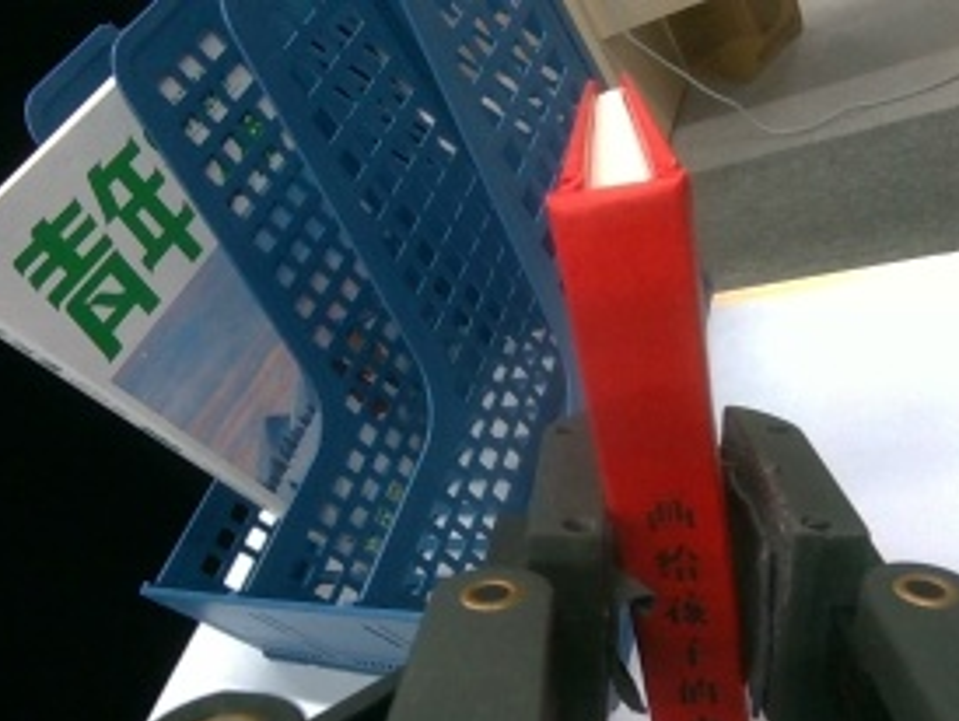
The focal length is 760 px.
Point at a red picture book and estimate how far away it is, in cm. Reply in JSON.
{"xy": [621, 197], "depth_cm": 6.7}
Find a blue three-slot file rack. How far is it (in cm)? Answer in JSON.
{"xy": [358, 124], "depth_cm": 34.7}
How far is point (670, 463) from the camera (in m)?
0.080
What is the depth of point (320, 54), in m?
0.332
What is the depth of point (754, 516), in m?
0.089
